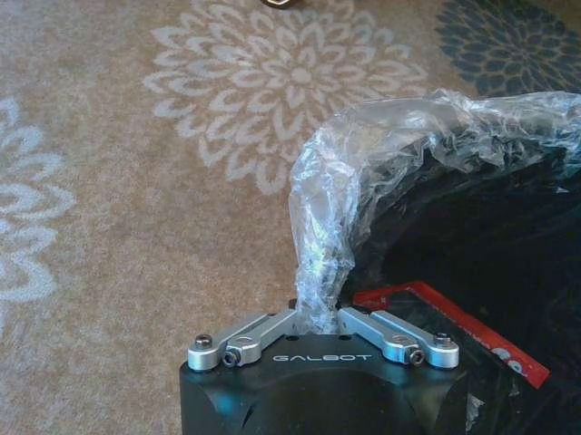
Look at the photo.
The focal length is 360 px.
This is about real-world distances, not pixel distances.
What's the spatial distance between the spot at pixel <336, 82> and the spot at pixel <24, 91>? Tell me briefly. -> 43.5 cm
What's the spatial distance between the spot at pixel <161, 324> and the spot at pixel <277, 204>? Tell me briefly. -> 19.8 cm
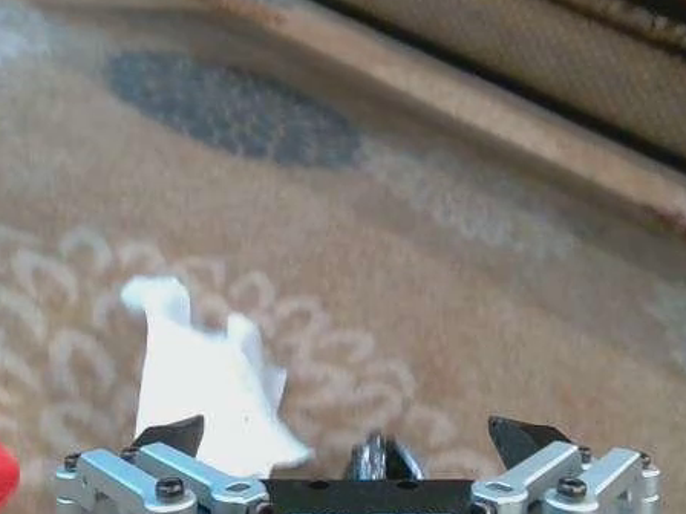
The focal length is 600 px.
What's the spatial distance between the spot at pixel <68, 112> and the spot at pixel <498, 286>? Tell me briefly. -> 48.5 cm
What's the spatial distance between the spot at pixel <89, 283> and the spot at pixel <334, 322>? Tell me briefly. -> 18.3 cm
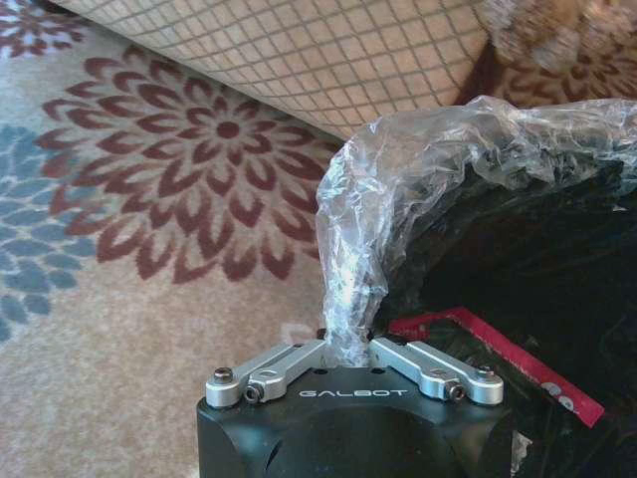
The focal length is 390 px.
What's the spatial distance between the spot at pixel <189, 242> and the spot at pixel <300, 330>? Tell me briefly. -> 19.8 cm
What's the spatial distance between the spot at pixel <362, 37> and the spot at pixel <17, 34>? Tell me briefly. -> 67.2 cm
